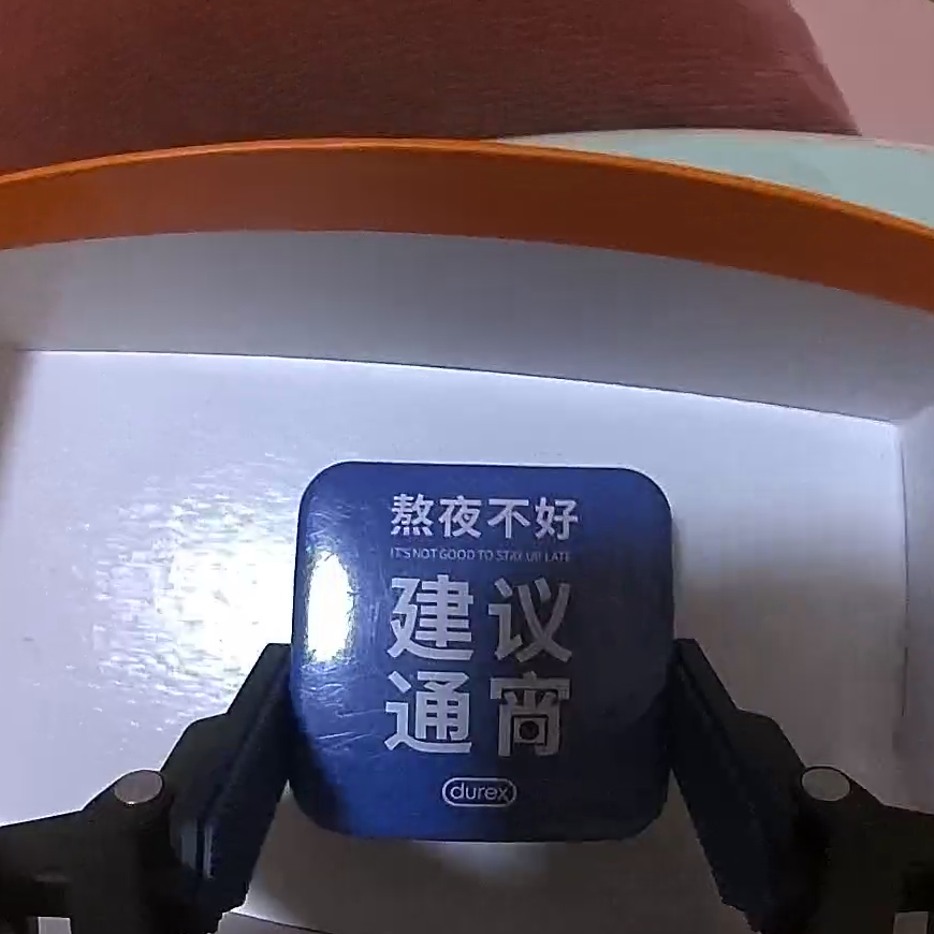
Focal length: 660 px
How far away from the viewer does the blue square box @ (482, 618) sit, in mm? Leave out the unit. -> 103
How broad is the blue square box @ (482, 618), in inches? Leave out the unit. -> 2.4
